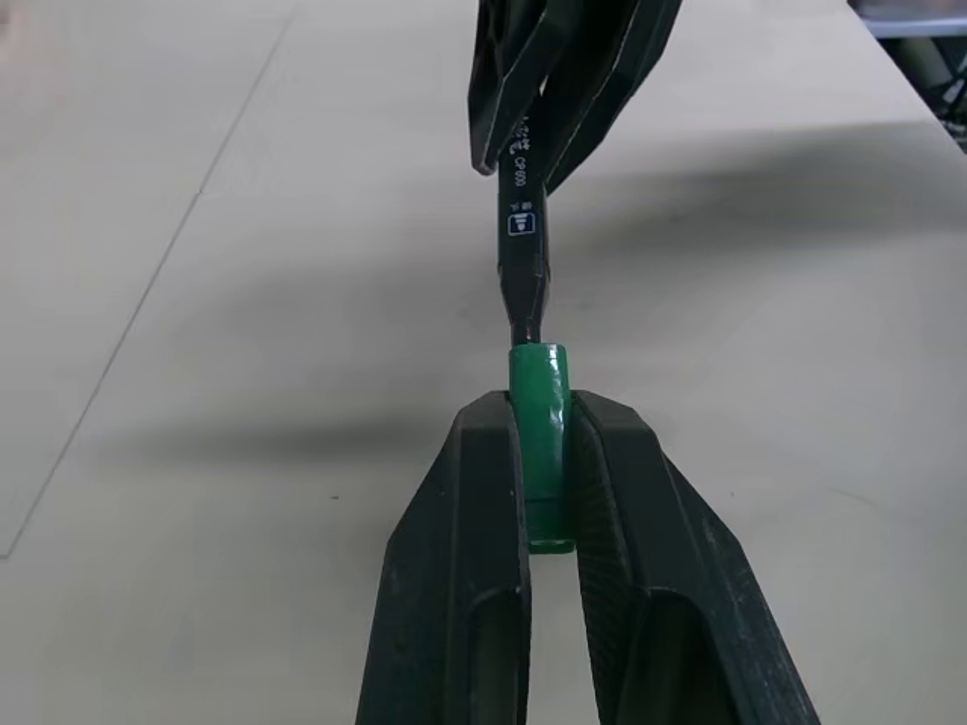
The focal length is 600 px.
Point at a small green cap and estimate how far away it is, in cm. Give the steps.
Location: (540, 438)
Endpoints: (536, 342), (553, 552)
Span in pixels = √((553 - 536)² + (552 - 342)²) = 211 px
Physical span ≈ 3.4 cm
Distance = focal length · physical span / span in pixels = 600 · 3.4 / 211 = 9.7 cm
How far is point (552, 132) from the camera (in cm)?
11.4
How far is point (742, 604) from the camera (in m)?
0.060
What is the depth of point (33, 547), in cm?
18.9
